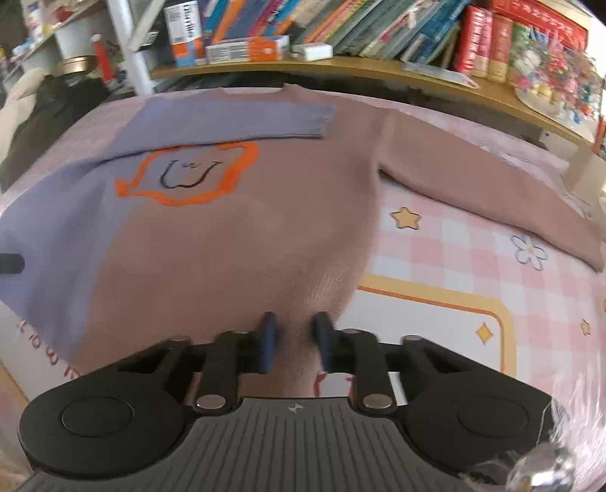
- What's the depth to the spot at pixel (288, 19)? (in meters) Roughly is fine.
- 0.37 meters
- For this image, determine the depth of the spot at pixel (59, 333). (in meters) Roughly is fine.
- 0.15 meters
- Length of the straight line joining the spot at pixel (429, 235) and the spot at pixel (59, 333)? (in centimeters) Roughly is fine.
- 30 centimeters
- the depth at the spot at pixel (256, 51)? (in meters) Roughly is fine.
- 0.39 meters
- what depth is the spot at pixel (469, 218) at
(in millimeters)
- 215 millimeters
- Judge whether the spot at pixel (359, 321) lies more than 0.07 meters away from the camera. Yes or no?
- yes
